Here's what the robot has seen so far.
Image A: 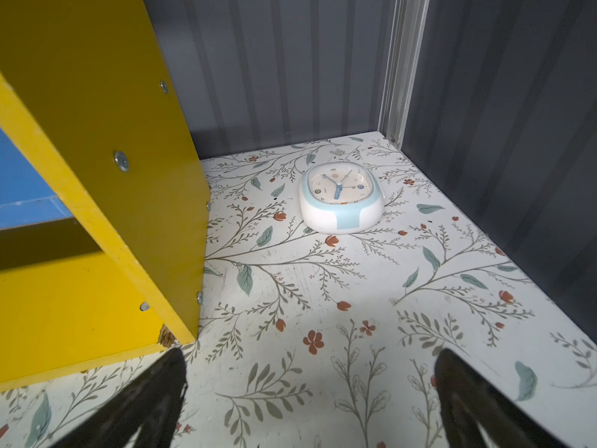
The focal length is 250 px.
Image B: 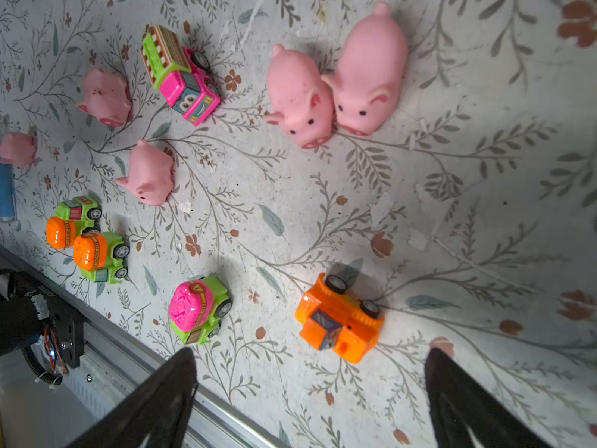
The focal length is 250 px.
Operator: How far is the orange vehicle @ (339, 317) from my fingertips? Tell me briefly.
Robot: The orange vehicle @ (339, 317) is located 36 mm from the end effector's fingertips.
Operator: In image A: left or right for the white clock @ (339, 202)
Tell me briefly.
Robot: Relative to the end effector, the white clock @ (339, 202) falls on the right.
